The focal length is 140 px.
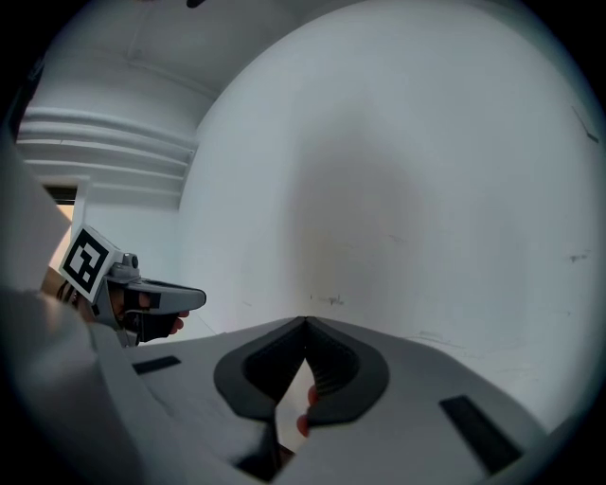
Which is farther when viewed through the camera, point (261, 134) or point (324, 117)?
point (261, 134)

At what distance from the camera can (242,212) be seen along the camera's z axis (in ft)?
1.35

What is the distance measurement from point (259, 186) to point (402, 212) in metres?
0.34

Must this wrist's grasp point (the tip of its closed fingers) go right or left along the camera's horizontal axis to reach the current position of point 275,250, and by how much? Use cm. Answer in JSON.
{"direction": "left", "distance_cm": 6.1}

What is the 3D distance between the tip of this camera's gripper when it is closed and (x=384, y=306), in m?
0.17

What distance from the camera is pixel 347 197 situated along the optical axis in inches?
9.25

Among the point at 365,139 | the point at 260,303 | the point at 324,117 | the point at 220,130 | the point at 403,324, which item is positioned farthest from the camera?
the point at 220,130

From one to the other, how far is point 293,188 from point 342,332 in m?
0.29

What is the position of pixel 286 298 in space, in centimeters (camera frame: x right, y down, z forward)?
(-4.0, 12.4, 30.9)

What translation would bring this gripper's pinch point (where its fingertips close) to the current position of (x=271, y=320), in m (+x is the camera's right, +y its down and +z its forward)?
(-0.078, 0.144, 0.232)

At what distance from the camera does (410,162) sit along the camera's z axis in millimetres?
174

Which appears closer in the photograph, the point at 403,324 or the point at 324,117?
the point at 403,324

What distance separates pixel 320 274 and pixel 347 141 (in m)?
0.26

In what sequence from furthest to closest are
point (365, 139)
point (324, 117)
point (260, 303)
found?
point (260, 303) > point (324, 117) > point (365, 139)

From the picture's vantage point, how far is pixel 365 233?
21.7 centimetres

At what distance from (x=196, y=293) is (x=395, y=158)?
1.173 ft

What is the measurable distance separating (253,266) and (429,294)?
38.6 cm

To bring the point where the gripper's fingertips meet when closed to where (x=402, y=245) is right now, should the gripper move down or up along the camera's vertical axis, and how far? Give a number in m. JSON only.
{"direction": "up", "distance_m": 0.051}

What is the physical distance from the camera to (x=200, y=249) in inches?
25.39

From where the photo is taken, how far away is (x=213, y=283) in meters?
0.55

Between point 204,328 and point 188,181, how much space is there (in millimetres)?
1081

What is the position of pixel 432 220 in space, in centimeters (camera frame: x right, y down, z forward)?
(18.1, -3.4, 16.1)

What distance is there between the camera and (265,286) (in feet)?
1.15

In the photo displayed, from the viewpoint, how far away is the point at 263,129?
0.38 m

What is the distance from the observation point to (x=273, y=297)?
334 mm

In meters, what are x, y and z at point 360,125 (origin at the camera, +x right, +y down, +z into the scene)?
(0.106, -0.225, 0.215)

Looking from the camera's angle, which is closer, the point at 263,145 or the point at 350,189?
the point at 350,189
